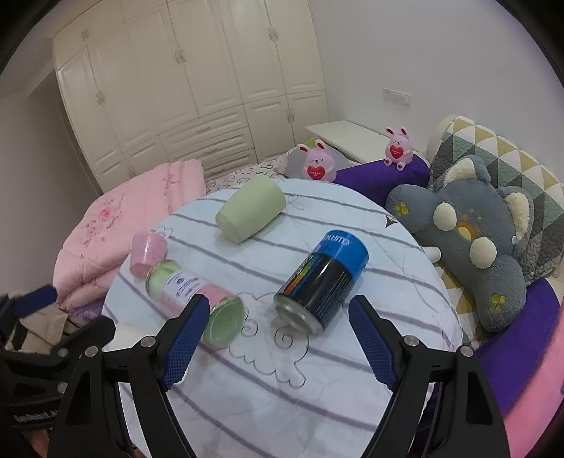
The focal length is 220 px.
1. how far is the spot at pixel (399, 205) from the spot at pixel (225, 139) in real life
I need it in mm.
That's roughly 1616 mm.
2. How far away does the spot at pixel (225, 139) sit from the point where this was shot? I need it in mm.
It's about 1761 mm away.
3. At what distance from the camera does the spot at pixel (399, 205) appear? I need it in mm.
Roughly 671 mm.
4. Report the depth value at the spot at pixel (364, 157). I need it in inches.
It's about 40.2 in away.
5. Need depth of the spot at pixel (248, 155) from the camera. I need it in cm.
The depth is 191.8 cm.
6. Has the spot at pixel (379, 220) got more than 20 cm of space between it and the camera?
Yes.
